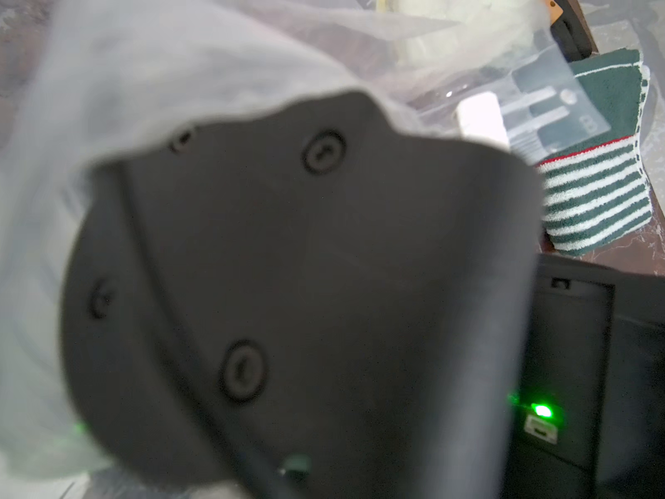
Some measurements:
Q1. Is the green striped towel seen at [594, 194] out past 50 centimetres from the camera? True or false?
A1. False

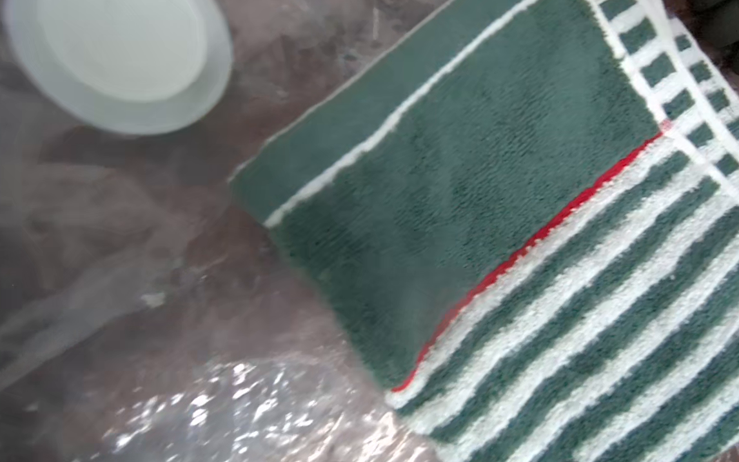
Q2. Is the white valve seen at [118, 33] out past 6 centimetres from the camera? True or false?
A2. True

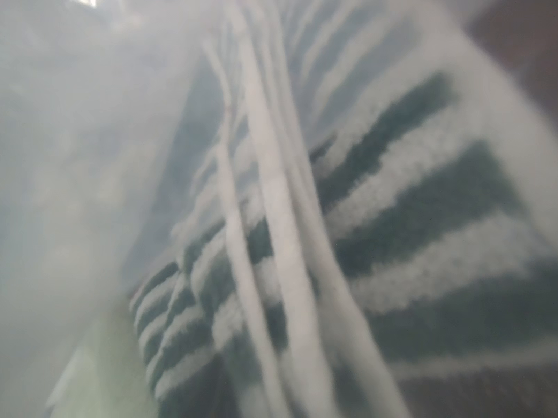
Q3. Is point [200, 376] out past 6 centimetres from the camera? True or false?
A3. True

